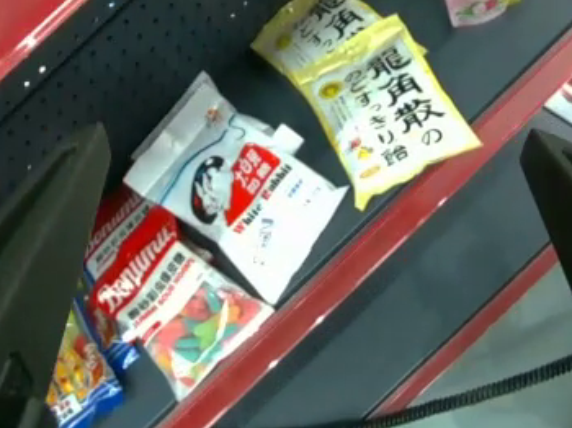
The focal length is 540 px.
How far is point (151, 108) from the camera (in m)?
0.660
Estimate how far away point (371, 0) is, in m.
0.651
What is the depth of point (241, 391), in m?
0.540
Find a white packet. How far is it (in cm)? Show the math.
Position in the image: (216, 169)
Edges: (201, 232), (276, 141)
Span in the image = √((276 - 201)² + (232 - 141)²) = 118 px
Physical span ≈ 12.1 cm
Distance from the camera = focal length × physical span / span in the image = 540 × 12.1 / 118 = 55.4 cm
